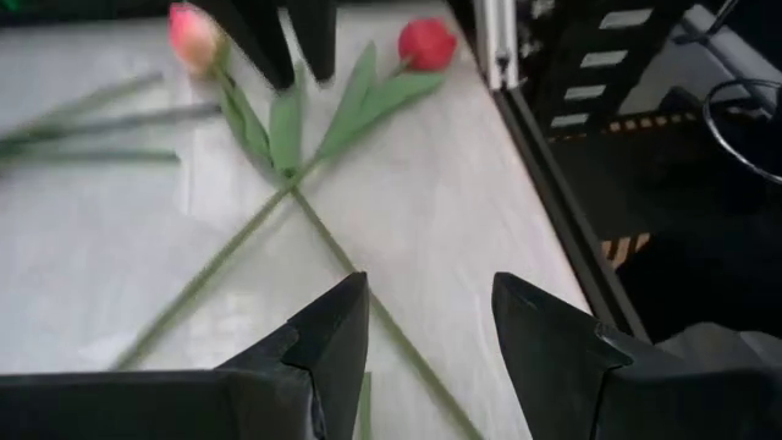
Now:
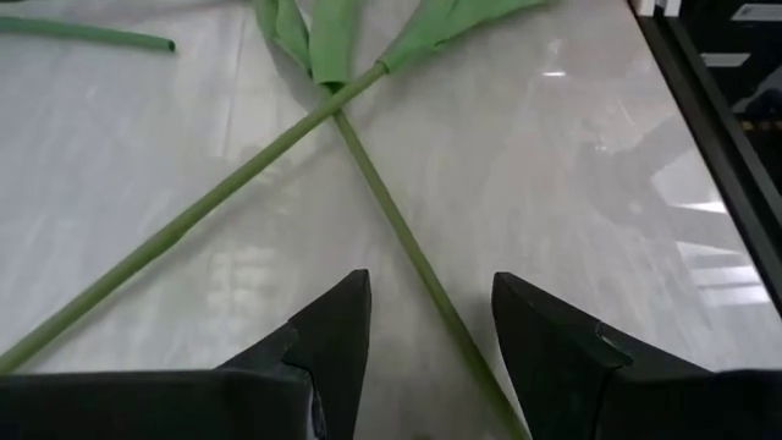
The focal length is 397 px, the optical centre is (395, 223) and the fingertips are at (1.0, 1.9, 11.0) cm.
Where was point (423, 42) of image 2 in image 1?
[345, 133]
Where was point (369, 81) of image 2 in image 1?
[312, 164]
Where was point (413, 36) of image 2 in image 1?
[337, 130]
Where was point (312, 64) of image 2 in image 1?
[273, 158]
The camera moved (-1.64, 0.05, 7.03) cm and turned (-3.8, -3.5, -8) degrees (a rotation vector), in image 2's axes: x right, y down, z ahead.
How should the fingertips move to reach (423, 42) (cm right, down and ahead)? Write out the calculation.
Match in image 1: (345, 133)
Lens distortion: small
Without the rotation = (345, 133) rotated by (3.8, 3.5, 8) degrees = (384, 101)
Shift in y = 101 - 42 = 59 px
Pixels from centre = 101 - 223 = -122 px
Depth = (focal length * move down - pixels from centre * move ahead) / shift = (397 * 0.05 - (-122) * 7.03) / 59 = (19.85 - (-857.66)) / 59 = 877.51 / 59 = 14.9 cm
Right of the camera = (x - centre x) * depth / focal length = (423 - 395) * 14.9 / 397 = 1.1 cm
Down from the camera = (y - centre y) * depth / focal length = (42 - 223) * 14.9 / 397 = -6.8 cm
Offset = (right, down, depth) - fingertips = (1.1, -6.8, 14.9) - (1.0, 1.9, 11.0) = (0.1, -8.7, 3.9) cm
Between the fingers? no
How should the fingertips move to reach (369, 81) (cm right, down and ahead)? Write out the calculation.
Match in image 1: (312, 164)
Lens distortion: small
Without the rotation = (312, 164) rotated by (3.8, 3.5, 8) degrees = (347, 128)
Shift in y = 128 - 81 = 47 px
Pixels from centre = 128 - 223 = -95 px
Depth = (focal length * move down - pixels from centre * move ahead) / shift = (397 * 0.05 - (-95) * 7.03) / 47 = (19.85 - (-667.85)) / 47 = 687.7 / 47 = 14.6 cm
Right of the camera = (x - centre x) * depth / focal length = (369 - 395) * 14.6 / 397 = -1.0 cm
Down from the camera = (y - centre y) * depth / focal length = (81 - 223) * 14.6 / 397 = -5.2 cm
Offset = (right, down, depth) - fingertips = (-1.0, -5.2, 14.6) - (1.0, 1.9, 11.0) = (-2.0, -7.1, 3.6) cm
Between the fingers? no
